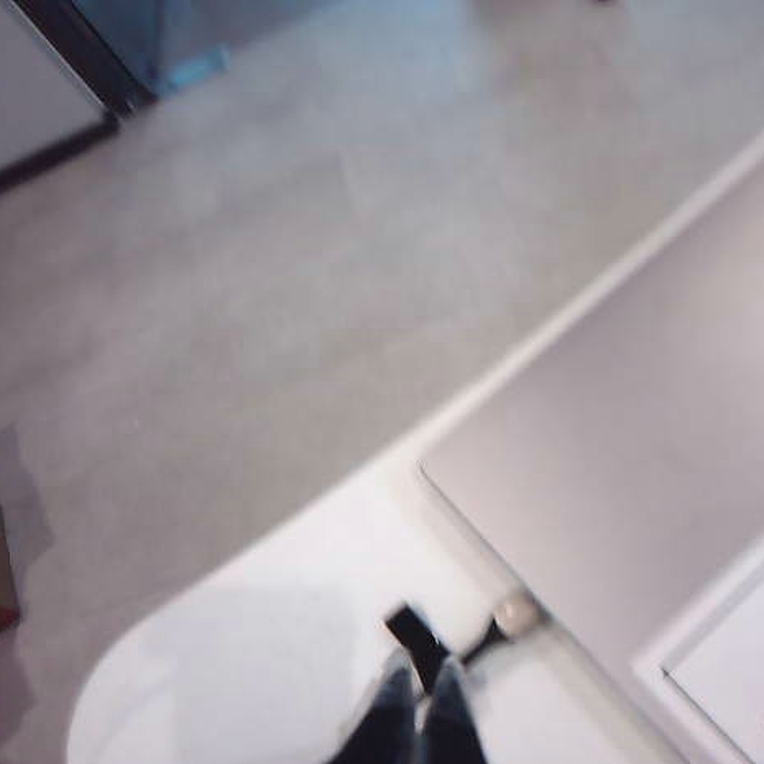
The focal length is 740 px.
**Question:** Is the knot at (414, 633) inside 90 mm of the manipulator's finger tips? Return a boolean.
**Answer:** false

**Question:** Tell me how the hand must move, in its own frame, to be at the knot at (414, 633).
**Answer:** left 25 mm, down 156 mm and forward 157 mm

